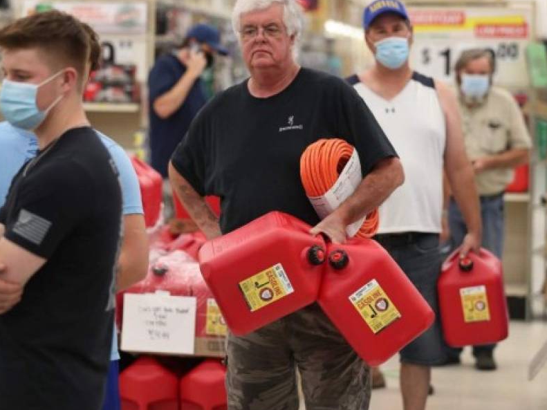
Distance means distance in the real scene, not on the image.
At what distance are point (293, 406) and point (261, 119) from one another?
0.83 meters

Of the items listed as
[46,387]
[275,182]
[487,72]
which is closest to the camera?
[46,387]

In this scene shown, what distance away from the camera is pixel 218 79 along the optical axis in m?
9.34

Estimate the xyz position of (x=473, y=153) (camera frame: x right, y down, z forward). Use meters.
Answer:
(1.09, -0.28, 6.98)

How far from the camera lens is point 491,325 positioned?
4787 mm

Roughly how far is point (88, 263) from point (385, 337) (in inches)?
43.9

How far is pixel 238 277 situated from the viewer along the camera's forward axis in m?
3.29

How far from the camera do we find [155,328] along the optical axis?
5029mm

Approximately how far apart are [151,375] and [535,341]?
10.8ft

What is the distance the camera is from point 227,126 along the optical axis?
11.8 feet

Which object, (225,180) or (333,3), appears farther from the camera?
(333,3)

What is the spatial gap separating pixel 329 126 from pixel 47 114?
1163 mm

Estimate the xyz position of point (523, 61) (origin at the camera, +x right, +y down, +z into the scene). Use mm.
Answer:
(1639, -942, 8391)

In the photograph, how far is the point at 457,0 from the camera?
862 cm

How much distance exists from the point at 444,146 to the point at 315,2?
11858 mm

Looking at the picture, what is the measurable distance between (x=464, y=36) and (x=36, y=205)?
252 inches

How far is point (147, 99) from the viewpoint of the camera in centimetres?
746

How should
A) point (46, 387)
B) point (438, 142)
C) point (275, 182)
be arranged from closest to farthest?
1. point (46, 387)
2. point (275, 182)
3. point (438, 142)

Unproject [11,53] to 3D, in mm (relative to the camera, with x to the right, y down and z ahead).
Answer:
(-518, -300, 2523)

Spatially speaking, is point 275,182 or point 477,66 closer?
point 275,182

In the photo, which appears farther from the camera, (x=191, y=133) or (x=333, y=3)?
(x=333, y=3)

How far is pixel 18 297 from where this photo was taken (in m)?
2.37

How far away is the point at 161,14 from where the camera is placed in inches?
344
